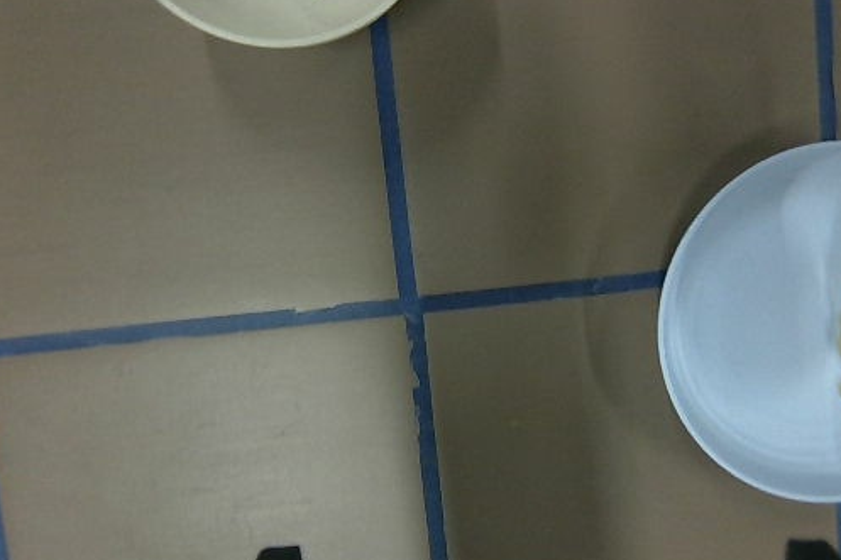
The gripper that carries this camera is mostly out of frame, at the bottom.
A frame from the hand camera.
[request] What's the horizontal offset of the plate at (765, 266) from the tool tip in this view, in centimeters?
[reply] About 14.7 cm to the right, I think.
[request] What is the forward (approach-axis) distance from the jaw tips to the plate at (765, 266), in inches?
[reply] Close to 11.3 in.
